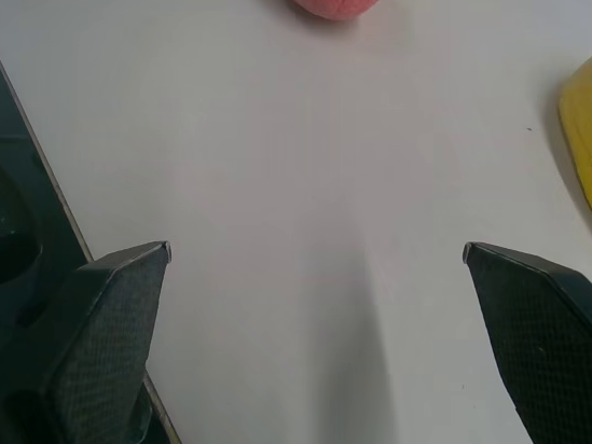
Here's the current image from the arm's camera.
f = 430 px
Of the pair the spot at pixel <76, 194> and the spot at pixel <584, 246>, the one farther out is the spot at pixel <584, 246>.
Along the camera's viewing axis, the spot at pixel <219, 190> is 6.0 inches out.
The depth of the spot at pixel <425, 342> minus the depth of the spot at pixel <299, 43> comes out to -2.6 inches.
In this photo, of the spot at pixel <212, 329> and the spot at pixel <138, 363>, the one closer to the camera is the spot at pixel <138, 363>.
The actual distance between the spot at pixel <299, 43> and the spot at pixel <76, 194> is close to 4.9 inches.
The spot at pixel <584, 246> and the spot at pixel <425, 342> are 3.7 inches apart.
